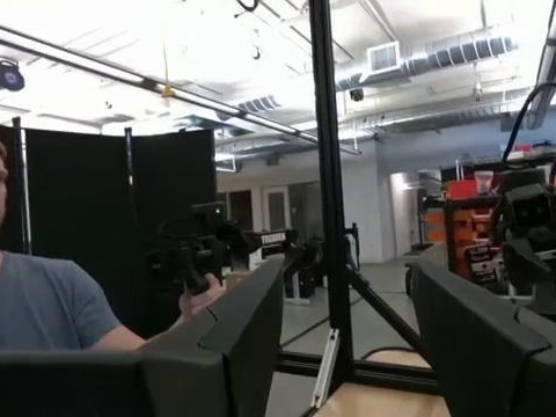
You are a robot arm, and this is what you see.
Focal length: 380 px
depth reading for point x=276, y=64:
3.77 meters.
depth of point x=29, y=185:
1.94 meters.
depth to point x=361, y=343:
3.22 meters.
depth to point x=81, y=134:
2.14 meters.
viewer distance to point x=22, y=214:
1.89 meters.
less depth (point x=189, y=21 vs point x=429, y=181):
Point x=189, y=21.
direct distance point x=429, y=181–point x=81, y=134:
4.32 meters.
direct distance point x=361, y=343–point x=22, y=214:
2.64 meters.
